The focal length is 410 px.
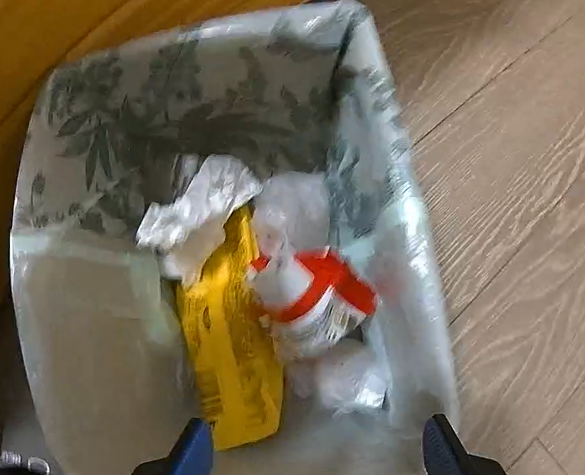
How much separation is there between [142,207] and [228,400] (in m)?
0.17

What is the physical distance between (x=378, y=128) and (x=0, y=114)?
0.24 metres

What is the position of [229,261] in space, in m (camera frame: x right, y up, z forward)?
(-0.046, -0.017, 0.299)

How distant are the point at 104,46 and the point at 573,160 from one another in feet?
1.50

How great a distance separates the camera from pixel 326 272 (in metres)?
0.24

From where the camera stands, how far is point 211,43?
8.63 inches

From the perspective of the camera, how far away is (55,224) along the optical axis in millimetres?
216

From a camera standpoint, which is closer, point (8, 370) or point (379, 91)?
point (379, 91)

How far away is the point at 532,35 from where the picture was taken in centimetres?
41.8

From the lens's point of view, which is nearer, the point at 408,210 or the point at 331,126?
the point at 408,210

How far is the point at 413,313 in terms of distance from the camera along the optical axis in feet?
0.59

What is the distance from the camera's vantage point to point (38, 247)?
0.20 metres

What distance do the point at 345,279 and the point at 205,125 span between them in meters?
0.17

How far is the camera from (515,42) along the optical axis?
0.41 metres

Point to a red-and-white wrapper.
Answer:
(316, 297)

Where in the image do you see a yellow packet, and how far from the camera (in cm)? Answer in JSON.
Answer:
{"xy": [233, 336], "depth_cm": 28.8}

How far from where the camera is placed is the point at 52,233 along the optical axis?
0.695 ft

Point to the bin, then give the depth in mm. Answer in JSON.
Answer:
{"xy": [96, 396], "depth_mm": 206}

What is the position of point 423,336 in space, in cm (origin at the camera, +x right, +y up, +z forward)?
(5.7, -4.2, 16.7)

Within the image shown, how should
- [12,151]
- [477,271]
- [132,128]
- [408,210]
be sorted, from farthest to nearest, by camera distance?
[477,271] → [132,128] → [12,151] → [408,210]
